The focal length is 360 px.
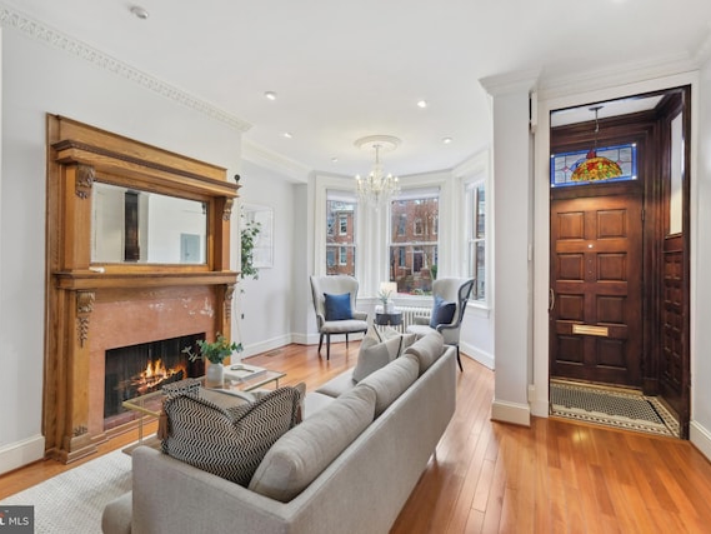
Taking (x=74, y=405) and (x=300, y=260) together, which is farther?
(x=300, y=260)

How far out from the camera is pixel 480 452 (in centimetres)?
259

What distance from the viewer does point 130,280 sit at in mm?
2702

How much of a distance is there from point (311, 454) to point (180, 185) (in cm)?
281

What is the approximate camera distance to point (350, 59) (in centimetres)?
274

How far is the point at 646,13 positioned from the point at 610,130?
1.81m

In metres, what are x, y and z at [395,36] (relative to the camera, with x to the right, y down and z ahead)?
(0.27, -1.58, 2.48)

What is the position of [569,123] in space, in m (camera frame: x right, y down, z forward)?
(2.31, -1.56, 3.95)

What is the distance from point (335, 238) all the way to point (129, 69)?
392cm

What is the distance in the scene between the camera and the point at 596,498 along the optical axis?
2.09 metres

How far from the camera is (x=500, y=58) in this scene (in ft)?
9.01

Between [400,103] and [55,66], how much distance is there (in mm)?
2714

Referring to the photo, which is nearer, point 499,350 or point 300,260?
point 499,350

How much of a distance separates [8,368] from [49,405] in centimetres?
36

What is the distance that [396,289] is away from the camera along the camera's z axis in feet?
20.3

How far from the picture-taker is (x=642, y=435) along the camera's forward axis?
2.85 meters

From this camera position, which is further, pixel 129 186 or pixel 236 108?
pixel 236 108

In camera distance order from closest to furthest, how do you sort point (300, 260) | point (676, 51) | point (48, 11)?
1. point (48, 11)
2. point (676, 51)
3. point (300, 260)

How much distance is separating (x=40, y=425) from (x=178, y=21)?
9.32ft

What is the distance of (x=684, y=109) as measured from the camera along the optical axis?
282cm

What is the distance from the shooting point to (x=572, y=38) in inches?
99.2

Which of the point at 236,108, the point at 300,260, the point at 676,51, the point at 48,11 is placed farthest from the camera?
the point at 300,260

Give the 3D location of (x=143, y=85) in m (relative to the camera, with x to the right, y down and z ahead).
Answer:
(-1.78, -1.51, 2.96)
